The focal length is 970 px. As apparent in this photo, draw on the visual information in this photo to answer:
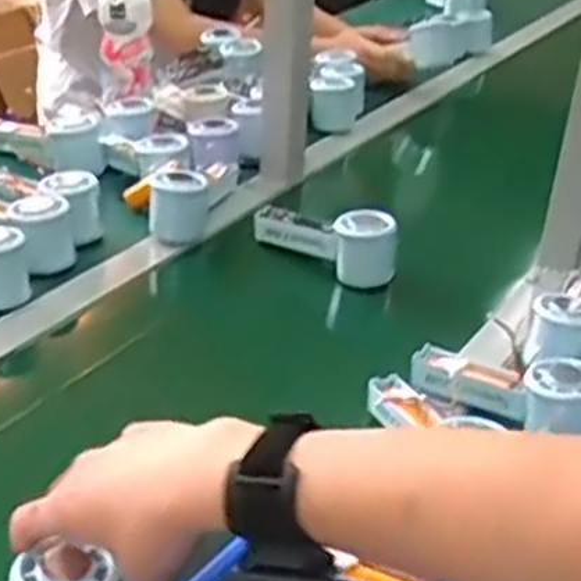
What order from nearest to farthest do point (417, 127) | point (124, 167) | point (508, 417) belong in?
point (508, 417) → point (124, 167) → point (417, 127)

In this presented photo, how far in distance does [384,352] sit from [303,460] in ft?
1.894

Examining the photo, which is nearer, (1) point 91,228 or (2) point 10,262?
(2) point 10,262

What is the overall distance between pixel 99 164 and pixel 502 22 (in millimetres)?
1625

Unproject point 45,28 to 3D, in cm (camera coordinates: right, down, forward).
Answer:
(-41.6, -44.3, 169.2)

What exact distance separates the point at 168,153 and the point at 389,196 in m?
1.144

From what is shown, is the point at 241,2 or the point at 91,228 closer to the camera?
the point at 91,228

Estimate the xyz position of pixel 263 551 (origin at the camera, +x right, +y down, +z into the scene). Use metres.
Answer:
(-0.012, 0.119, 0.436)

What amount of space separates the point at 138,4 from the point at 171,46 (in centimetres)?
42.5

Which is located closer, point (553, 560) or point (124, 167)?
point (553, 560)

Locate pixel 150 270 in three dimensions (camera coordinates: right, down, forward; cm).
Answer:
(-14.6, -2.1, 102.5)

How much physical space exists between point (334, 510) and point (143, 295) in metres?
0.666

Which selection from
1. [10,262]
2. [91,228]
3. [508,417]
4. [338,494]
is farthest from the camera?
[91,228]

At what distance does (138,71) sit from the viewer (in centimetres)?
119.4

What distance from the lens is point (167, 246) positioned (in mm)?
1006

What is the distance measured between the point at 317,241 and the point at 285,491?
1.901ft

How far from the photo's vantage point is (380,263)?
936mm

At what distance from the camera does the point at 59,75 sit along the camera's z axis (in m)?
1.682

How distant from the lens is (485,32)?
1.639 m

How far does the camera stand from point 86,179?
0.986m

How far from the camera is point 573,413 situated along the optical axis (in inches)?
27.44

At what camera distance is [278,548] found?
0.432 m

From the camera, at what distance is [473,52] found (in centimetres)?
166.2
